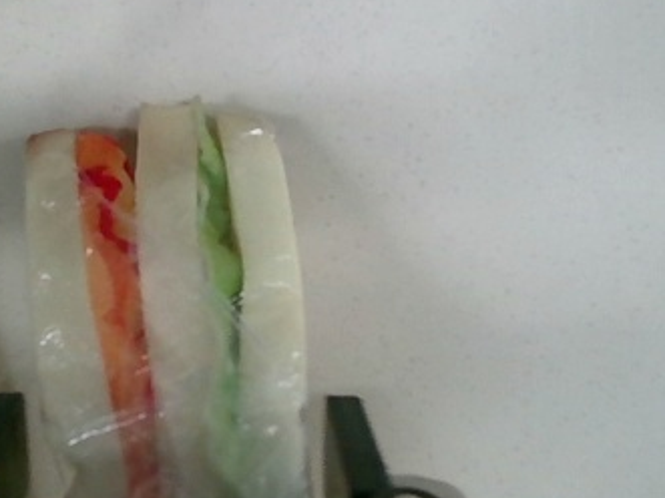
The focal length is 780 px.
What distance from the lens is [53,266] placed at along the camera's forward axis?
13.6 centimetres

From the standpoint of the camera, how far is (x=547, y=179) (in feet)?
0.58

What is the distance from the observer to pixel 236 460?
13.0 centimetres

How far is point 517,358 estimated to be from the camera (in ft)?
0.62

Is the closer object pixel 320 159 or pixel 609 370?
pixel 320 159

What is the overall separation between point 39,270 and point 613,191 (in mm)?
123

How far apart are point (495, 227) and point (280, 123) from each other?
5.3 cm

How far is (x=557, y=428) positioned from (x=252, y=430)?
9.0cm

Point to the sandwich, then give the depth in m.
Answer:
(167, 350), 0.133 m

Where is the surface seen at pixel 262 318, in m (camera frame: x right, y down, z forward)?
(-0.013, 0.012, 0.141)

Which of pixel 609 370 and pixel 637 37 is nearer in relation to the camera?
pixel 637 37

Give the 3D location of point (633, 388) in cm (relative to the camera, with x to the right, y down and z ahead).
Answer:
(6.9, 3.2, 19.3)

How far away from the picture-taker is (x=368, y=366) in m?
0.18

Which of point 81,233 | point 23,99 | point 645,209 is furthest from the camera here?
point 645,209

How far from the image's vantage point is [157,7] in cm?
15.7

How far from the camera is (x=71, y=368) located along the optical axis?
13.1cm

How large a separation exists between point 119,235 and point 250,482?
0.05m

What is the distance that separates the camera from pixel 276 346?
140 mm
